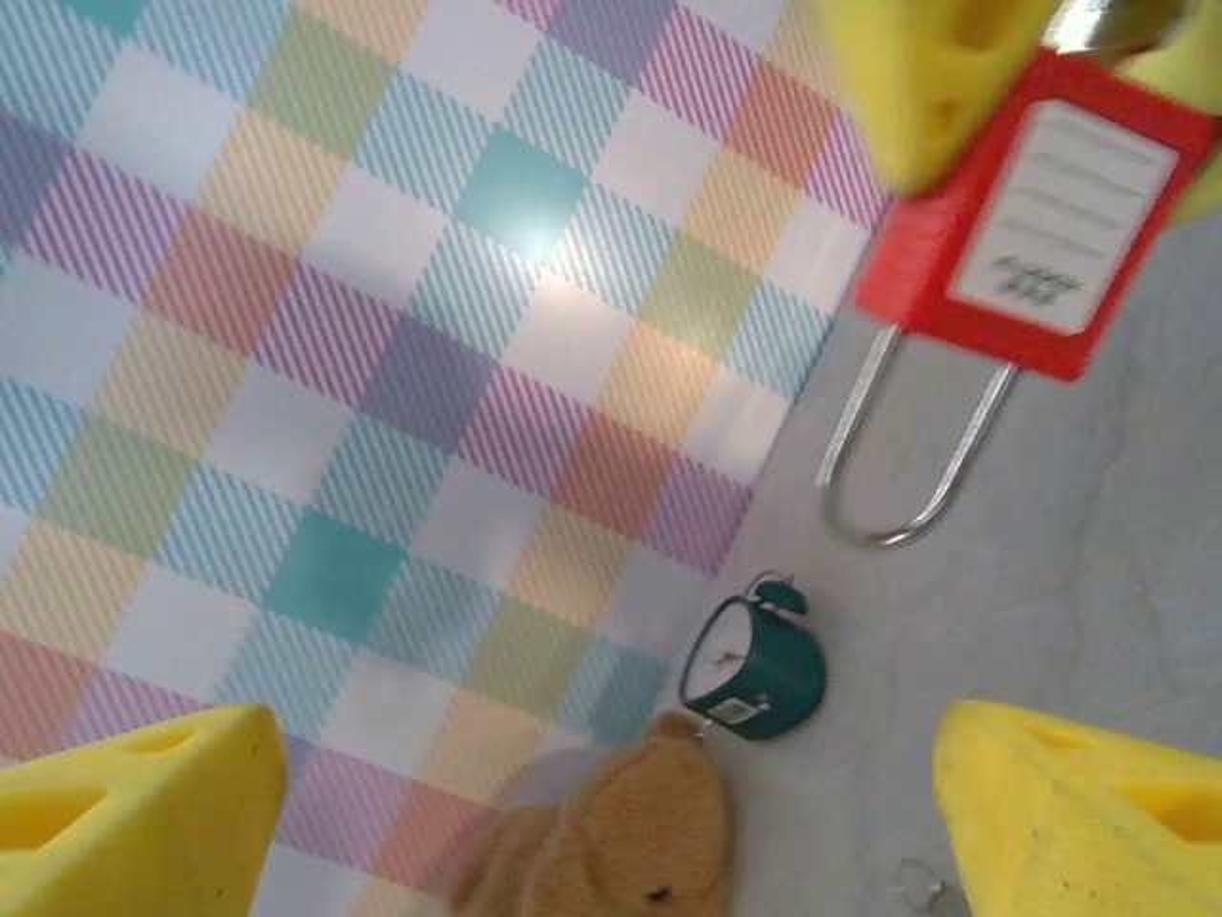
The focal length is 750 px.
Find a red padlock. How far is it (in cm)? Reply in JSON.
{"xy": [1007, 266], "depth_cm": 11.9}
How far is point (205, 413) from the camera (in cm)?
58.4
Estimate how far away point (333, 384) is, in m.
0.605
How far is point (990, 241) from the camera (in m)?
0.117
